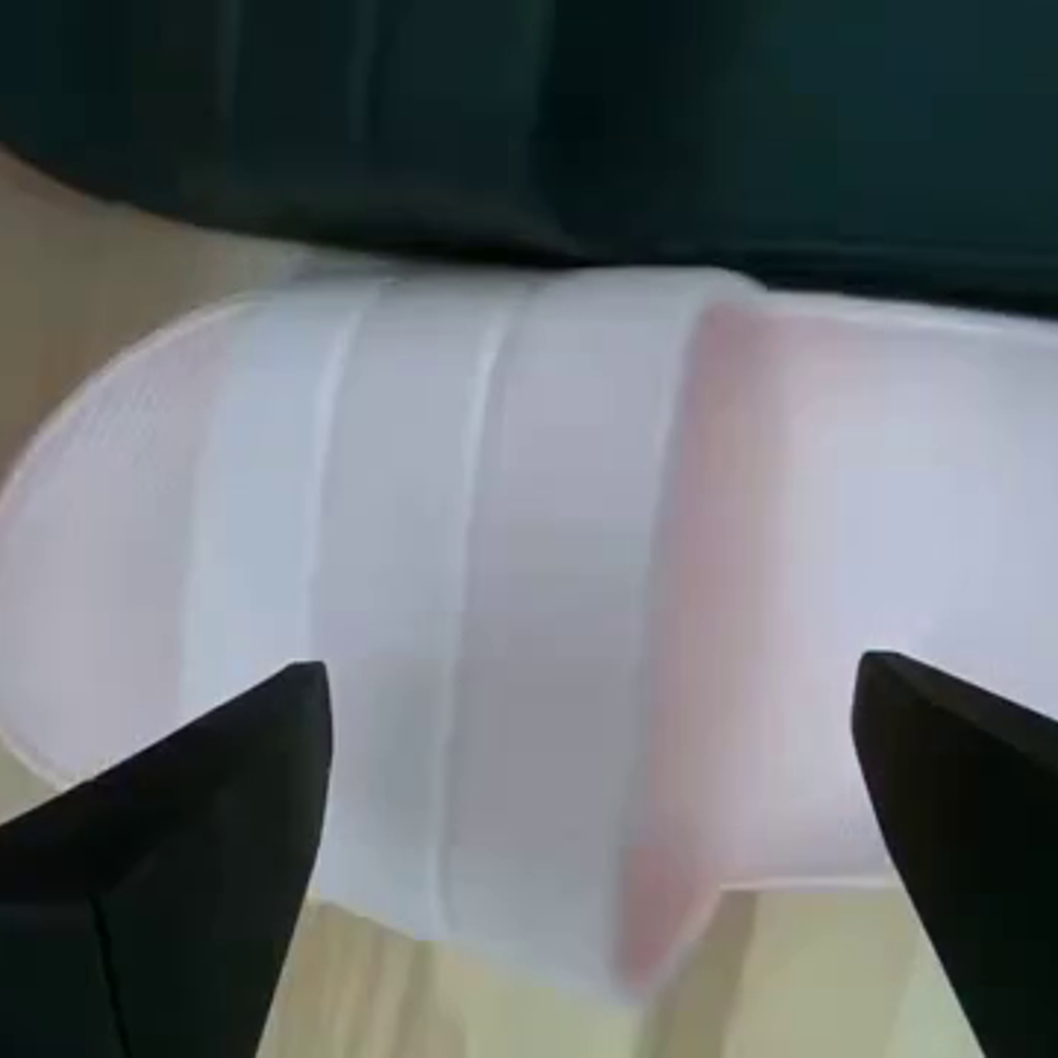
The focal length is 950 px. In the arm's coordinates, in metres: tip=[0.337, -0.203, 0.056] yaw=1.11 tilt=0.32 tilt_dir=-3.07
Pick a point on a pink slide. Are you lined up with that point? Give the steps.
Pink slide: at (583, 498)
Going straight down, the gripper lands at: (607, 686)
Offset right in the picture ≈ -0.004 m
Offset up in the picture ≈ 0.023 m
Picture right, in the arm's axes = (cos(yaw), sin(yaw)) = (cos(1.11), sin(1.11)) = (0.445, 0.896)
Picture up, in the arm's axes = (-sin(yaw), cos(yaw)) = (-0.896, 0.445)
Move = offset right * picture right + offset up * picture up = -0.004 * (0.445, 0.896) + 0.023 * (-0.896, 0.445) = (-0.022, 0.007) m
Goal = tip + move = (0.337, -0.203) + (-0.022, 0.007) = (0.315, -0.196) m
Length of the move = sqrt((-0.022)^2 + 0.007^2) = 0.023 m
Lined up (within 0.02 m)? 0.023 >= 0.02, so no
